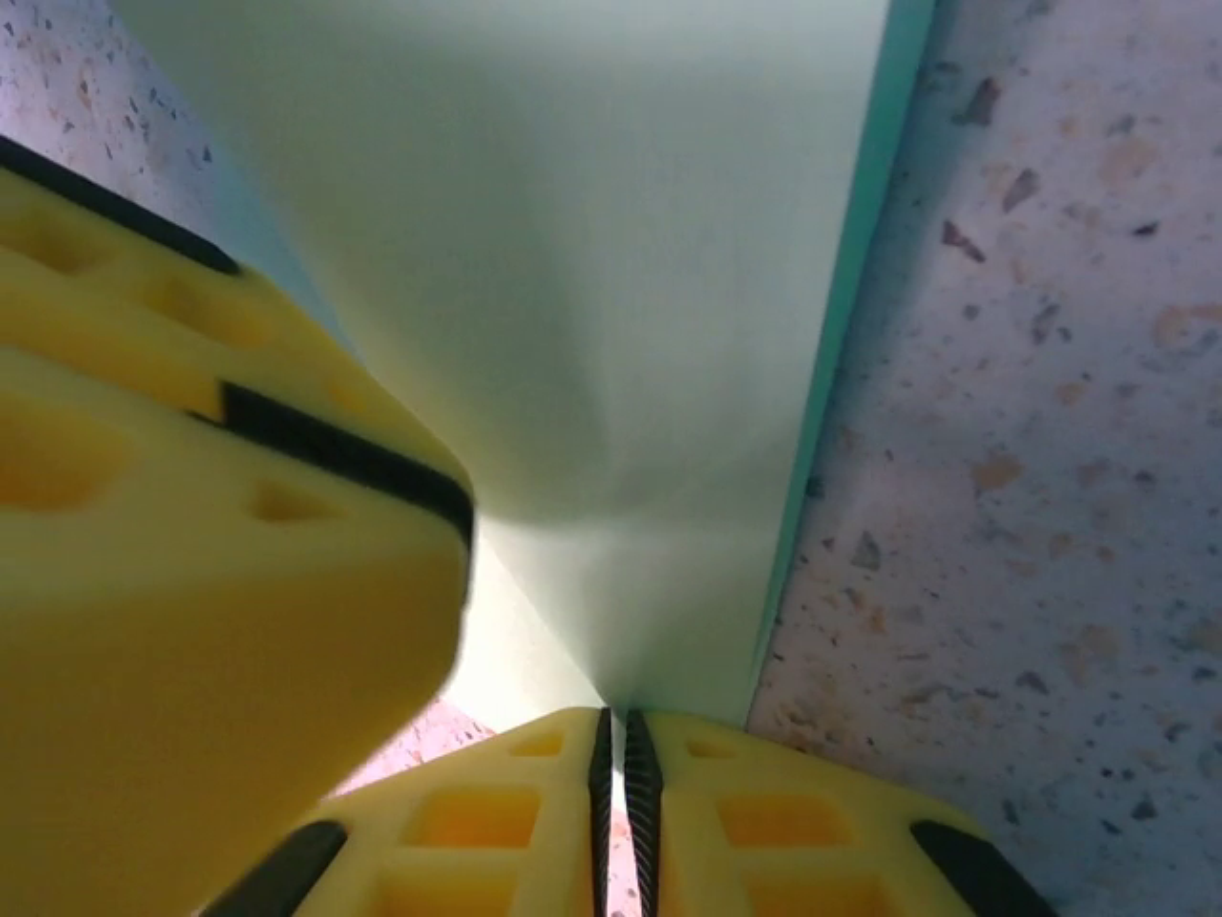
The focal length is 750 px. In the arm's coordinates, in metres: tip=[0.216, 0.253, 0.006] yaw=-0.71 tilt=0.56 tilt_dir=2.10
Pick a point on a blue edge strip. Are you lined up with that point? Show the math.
Blue edge strip: at (898, 33)
Where the gripper would land: (627, 740)
Error right in the image ≈ 0.027 m
Error up in the image ≈ 0.075 m
Image right, in the arm's axes = (cos(yaw), sin(yaw)) = (cos(-0.71), sin(-0.71)) = (0.758, -0.652)
Image up, in the arm's axes = (-sin(yaw), cos(yaw)) = (0.652, 0.758)
Move = error right * image right + error up * image up = 0.027 * (0.758, -0.652) + 0.075 * (0.652, 0.758) = (0.069, 0.039) m
Goal = tip + move = (0.216, 0.253) + (0.069, 0.039) = (0.285, 0.292) m
Length of the move = sqrt(0.069^2 + 0.039^2) = 0.079 m
Lined up (within 0.02 m)? 0.079 >= 0.02, so no
